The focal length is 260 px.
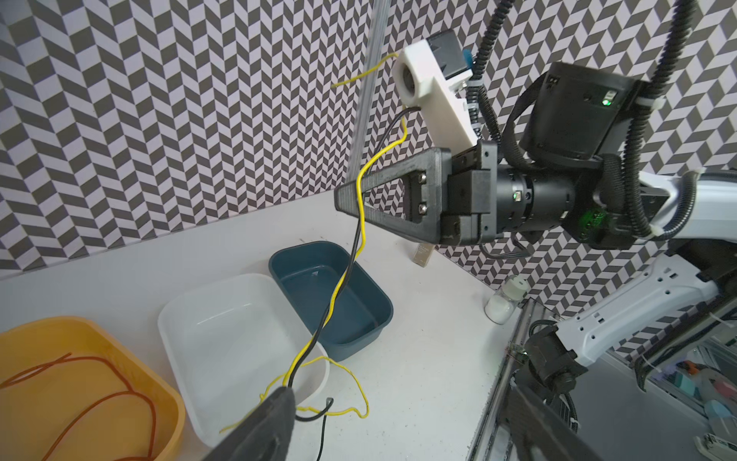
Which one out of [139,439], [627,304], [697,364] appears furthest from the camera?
[697,364]

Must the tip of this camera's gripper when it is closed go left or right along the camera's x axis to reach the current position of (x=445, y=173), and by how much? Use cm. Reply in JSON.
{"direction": "right", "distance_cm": 3.7}

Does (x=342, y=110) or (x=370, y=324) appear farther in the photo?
(x=342, y=110)

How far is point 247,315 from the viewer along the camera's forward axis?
0.484 meters

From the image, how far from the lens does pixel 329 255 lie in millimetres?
623

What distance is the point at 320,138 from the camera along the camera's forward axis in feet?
2.594

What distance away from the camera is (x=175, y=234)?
1.943 feet

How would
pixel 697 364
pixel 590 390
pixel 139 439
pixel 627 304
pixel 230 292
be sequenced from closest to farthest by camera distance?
pixel 139 439 < pixel 627 304 < pixel 230 292 < pixel 590 390 < pixel 697 364

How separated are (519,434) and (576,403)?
589mm

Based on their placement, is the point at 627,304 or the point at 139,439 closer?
the point at 139,439

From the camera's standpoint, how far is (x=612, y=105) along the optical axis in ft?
0.586

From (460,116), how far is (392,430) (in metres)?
0.419

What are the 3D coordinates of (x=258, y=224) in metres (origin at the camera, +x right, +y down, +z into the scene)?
(-0.378, -0.071, 0.701)

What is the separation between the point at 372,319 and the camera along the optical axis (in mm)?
553

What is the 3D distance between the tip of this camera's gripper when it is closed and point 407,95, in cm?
20.1

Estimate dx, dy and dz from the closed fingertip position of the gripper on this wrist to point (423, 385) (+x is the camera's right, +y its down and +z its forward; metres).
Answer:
(0.048, 0.177, 0.383)

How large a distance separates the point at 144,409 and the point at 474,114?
0.511 meters

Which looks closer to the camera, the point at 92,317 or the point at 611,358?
the point at 92,317

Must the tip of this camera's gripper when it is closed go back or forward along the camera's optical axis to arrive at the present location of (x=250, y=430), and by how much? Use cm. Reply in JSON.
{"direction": "back", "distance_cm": 2.7}

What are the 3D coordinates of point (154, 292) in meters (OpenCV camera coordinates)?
(-0.443, 0.066, 0.467)

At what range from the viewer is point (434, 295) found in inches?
26.69

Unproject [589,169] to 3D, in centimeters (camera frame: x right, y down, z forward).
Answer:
(15.5, -6.4, 20.9)

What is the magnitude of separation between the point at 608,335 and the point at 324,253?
1.821 feet

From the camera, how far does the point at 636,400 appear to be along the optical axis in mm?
572

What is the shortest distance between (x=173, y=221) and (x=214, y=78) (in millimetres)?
302

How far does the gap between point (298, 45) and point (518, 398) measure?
0.763 meters

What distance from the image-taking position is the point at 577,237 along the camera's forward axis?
23.7 cm
